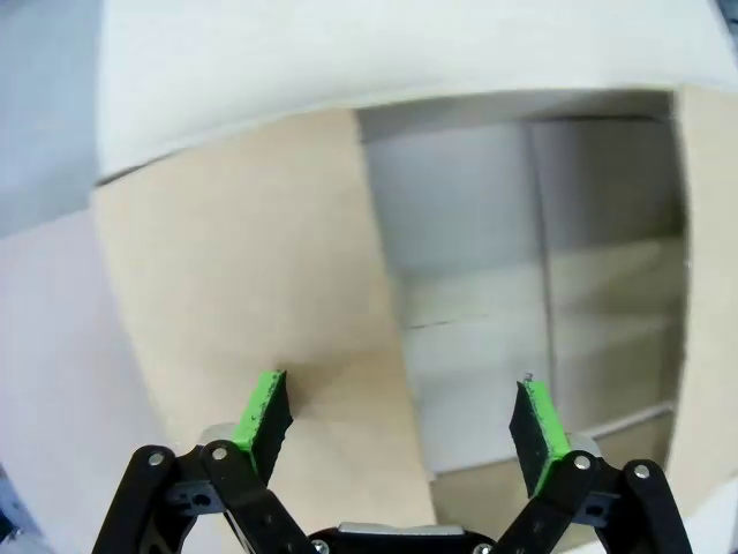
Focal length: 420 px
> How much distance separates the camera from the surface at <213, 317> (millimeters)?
The surface at <213, 317> sits 149 mm from the camera.
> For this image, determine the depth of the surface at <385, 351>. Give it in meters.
Measured from the camera, the surface at <385, 351> is 0.134 m away.
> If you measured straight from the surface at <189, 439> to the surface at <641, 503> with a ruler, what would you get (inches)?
The distance from the surface at <189, 439> to the surface at <641, 503> is 7.1 in.
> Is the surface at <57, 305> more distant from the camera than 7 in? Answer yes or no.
Yes.
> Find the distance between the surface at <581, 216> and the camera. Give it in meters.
From where the picture was taken, the surface at <581, 216> is about 0.253 m away.
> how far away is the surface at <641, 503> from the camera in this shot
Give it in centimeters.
The z-distance from the camera to the surface at <641, 503> is 7.1 cm.
